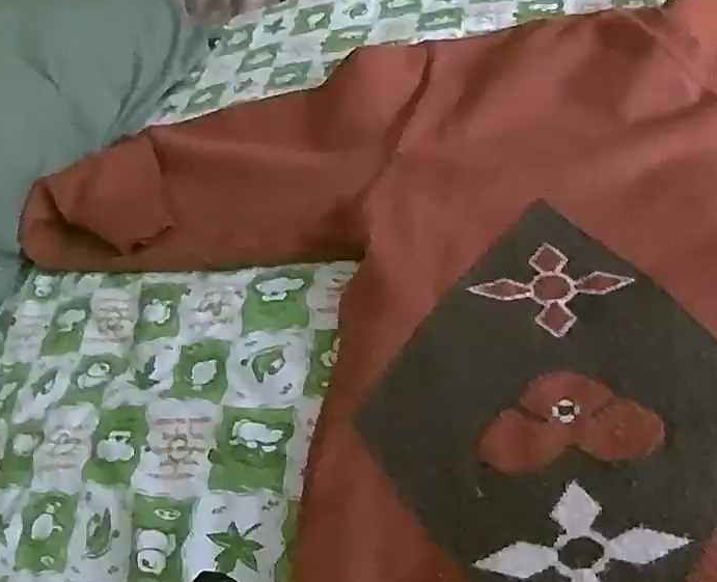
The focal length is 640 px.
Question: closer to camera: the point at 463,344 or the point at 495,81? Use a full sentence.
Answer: Out of the point at 463,344 and the point at 495,81, closest to the camera is the point at 463,344.

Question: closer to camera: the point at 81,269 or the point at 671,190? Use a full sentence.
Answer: Out of the point at 81,269 and the point at 671,190, closest to the camera is the point at 671,190.

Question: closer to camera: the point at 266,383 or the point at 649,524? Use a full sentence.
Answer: Out of the point at 266,383 and the point at 649,524, closest to the camera is the point at 649,524.

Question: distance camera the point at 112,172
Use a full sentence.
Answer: As far as I can tell, the point at 112,172 is 46.4 cm from the camera.

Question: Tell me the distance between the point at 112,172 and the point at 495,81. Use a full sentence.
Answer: The vector from the point at 112,172 to the point at 495,81 has a length of 28.6 cm.

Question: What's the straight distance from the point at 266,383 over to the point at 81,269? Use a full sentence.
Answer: Measured in 3D, the distance from the point at 266,383 to the point at 81,269 is 20.9 cm.

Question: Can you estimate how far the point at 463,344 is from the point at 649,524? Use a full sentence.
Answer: The distance from the point at 649,524 to the point at 463,344 is 11.3 cm.

